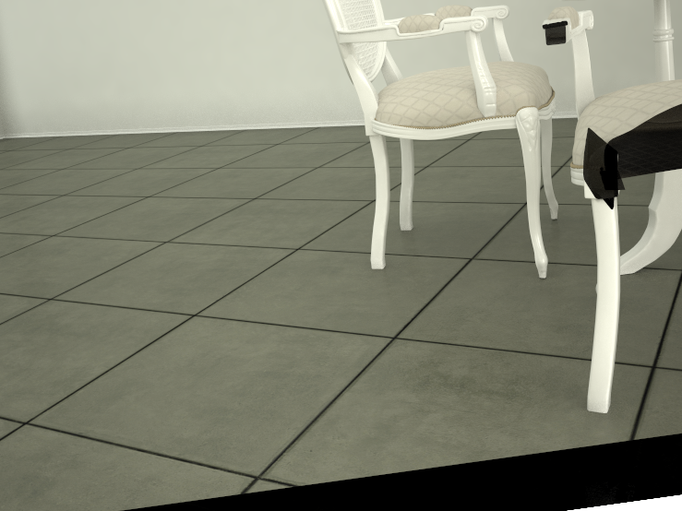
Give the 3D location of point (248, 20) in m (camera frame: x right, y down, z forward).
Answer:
(-0.62, -1.58, 5.34)

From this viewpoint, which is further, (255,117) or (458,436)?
(255,117)

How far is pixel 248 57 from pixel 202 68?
408 mm

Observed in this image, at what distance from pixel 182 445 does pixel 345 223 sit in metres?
1.51

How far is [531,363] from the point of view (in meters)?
1.83

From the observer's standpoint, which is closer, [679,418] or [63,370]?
[679,418]

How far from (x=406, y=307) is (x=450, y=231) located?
2.20 feet

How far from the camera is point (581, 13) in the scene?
1.67 m

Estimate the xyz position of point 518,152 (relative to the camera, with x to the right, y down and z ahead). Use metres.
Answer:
(0.84, -0.49, 3.87)

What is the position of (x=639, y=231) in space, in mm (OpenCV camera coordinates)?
(923, -80, 2596)

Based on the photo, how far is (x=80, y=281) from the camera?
274 centimetres

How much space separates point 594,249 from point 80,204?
2474 millimetres

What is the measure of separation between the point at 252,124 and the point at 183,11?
0.95 metres

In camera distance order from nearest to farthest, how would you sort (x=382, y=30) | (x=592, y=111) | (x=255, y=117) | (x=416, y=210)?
(x=592, y=111), (x=382, y=30), (x=416, y=210), (x=255, y=117)

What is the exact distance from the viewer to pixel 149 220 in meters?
3.43

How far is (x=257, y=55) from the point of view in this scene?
5.40 meters

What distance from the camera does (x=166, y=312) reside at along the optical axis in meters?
2.38

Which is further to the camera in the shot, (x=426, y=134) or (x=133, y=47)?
(x=133, y=47)

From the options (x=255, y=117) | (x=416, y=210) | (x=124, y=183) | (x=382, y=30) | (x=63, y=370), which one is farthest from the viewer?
(x=255, y=117)

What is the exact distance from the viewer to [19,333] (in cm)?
234

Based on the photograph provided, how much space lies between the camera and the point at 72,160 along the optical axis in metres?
5.19

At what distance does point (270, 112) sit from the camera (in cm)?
550

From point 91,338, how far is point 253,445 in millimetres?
808
